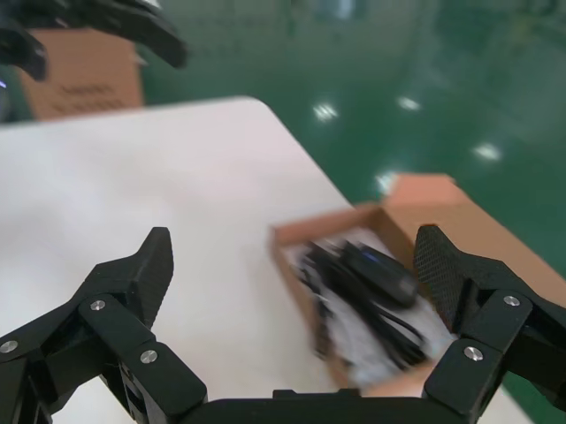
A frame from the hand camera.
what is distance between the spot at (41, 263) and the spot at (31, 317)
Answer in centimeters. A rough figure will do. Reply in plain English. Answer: Taking depth into account, the spot at (41, 263) and the spot at (31, 317) are 8 cm apart.
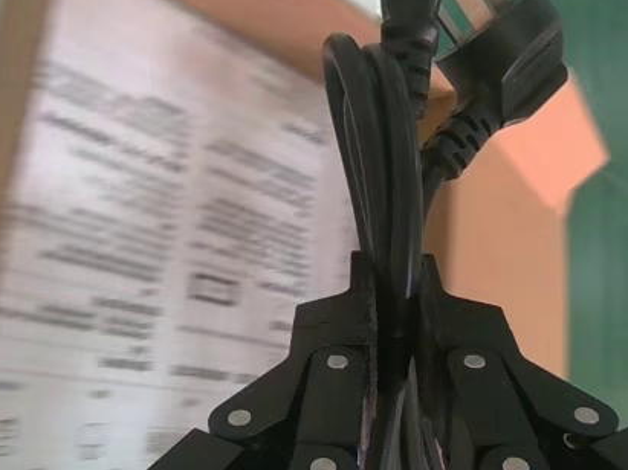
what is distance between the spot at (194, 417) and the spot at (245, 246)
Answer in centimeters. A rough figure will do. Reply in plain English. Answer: Taking depth into account, the spot at (194, 417) and the spot at (245, 246) are 7 cm apart.
